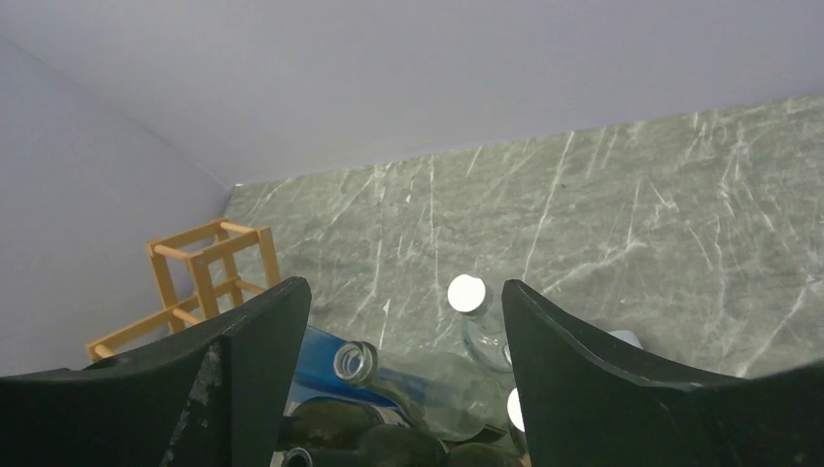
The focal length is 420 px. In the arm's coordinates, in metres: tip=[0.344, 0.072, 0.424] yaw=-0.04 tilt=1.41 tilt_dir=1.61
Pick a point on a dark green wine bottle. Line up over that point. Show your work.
Dark green wine bottle: pixel (327, 422)
Going straight down, the gripper lands at: (583, 411)
Offset right in the picture ~ -0.201 m
Offset up in the picture ~ -0.019 m
Picture right, in the arm's axes = (cos(yaw), sin(yaw)) = (cos(-0.04), sin(-0.04)) = (0.999, -0.040)
Picture up, in the arm's axes = (-sin(yaw), cos(yaw)) = (0.040, 0.999)
Move = offset right * picture right + offset up * picture up = -0.201 * (0.999, -0.040) + (-0.019) * (0.040, 0.999) = (-0.202, -0.011) m
Goal = tip + move = (0.344, 0.072) + (-0.202, -0.011) = (0.142, 0.061) m
Distance to move = sqrt((-0.202)**2 + (-0.011)**2) = 0.202 m
Lined up before the move (within 0.02 m)? 0.202 >= 0.02, so no
